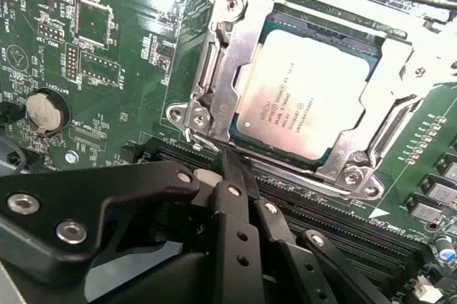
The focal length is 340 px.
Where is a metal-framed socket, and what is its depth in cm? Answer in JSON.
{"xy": [214, 65], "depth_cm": 13.4}
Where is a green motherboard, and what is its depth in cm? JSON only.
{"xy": [109, 44], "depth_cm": 14.8}
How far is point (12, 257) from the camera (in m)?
0.067
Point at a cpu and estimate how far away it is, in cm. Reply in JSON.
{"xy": [302, 91], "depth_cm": 12.8}
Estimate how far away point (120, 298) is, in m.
0.067
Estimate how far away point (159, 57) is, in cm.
14.5
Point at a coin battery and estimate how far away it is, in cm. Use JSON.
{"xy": [47, 111], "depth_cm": 16.8}
